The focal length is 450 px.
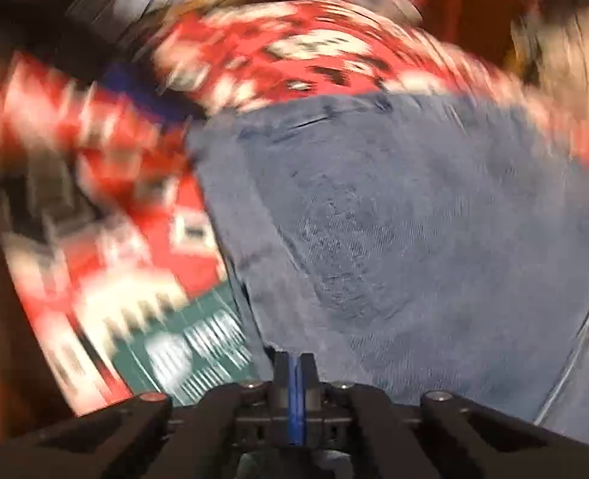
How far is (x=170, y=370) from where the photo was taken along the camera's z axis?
0.182m

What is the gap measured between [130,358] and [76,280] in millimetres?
56

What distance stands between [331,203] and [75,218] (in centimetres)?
14.8

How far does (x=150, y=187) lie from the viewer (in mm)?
255

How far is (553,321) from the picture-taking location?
0.672ft

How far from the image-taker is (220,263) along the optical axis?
223 millimetres

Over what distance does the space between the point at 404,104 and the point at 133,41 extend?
218 mm

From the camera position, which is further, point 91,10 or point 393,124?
point 393,124

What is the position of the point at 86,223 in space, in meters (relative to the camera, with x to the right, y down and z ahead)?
(-0.117, -0.010, 0.233)

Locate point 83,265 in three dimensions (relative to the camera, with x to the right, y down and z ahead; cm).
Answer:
(-11.0, 1.3, 21.4)

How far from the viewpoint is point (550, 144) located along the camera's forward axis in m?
0.340

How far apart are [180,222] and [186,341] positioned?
0.243ft

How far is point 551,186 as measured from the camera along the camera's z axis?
11.58 inches

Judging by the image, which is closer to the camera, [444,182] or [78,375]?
[78,375]

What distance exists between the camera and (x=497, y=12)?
151.1 cm

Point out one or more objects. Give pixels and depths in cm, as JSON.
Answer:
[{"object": "jeans", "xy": [428, 220], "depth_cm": 25.0}, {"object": "green cutting mat", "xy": [187, 347], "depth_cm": 19.0}]

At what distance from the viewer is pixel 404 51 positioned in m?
0.470

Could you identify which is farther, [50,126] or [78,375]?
[50,126]
